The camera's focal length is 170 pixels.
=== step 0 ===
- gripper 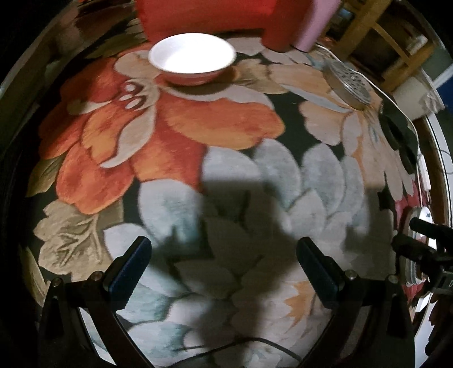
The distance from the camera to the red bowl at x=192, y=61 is 20.0 centimetres.
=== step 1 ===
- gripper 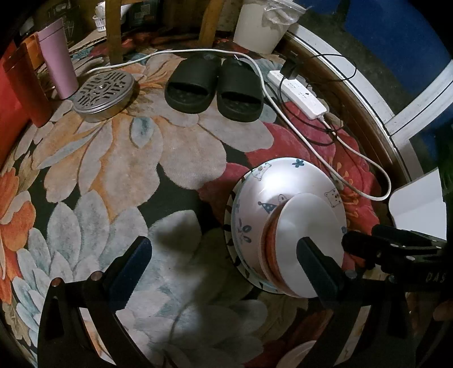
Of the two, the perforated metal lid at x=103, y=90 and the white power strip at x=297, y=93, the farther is the white power strip.
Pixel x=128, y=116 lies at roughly 26.8 centimetres from the camera.
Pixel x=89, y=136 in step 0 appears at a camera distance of 16.8 centimetres.
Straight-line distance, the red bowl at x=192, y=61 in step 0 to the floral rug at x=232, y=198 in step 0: 20.3 centimetres.
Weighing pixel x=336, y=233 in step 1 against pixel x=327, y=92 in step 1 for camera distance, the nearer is pixel x=336, y=233 in step 1.
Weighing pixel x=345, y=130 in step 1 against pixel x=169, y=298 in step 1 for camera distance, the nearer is pixel x=169, y=298 in step 1.
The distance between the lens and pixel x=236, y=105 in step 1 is 30.8 centimetres.
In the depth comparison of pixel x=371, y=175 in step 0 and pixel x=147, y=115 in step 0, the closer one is pixel x=147, y=115 in step 0.
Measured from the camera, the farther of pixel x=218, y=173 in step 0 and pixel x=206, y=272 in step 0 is pixel x=218, y=173 in step 0.
